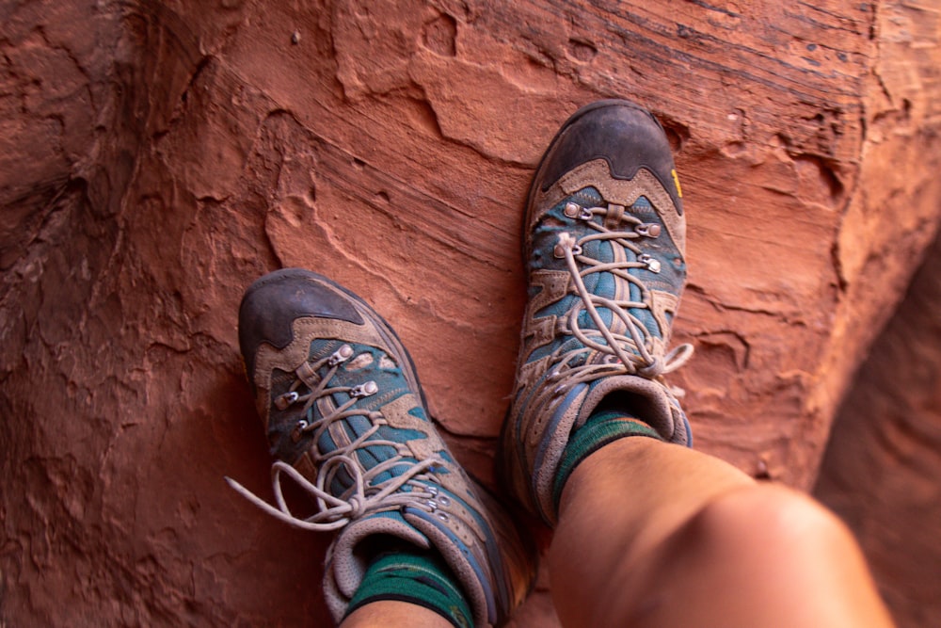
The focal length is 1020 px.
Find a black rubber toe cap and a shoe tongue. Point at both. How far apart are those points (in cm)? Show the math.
Black rubber toe cap: at (612, 145), depth ≈ 68.9 cm
Shoe tongue: at (360, 555), depth ≈ 62.2 cm
Difference in the image plane ≈ 30.8 cm
Depth difference = 68.9 − 62.2 = 6.7 cm
Total distance = √(difference in the image plane² + depth difference²) = √(30.8² + 6.7²) = 31.5 cm
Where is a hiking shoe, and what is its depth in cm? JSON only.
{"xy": [596, 292], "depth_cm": 69.2}
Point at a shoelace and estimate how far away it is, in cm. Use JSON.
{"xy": [344, 459], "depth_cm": 65.7}
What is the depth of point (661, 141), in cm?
69.9
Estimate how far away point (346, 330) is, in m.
0.683
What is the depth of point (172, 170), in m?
0.738
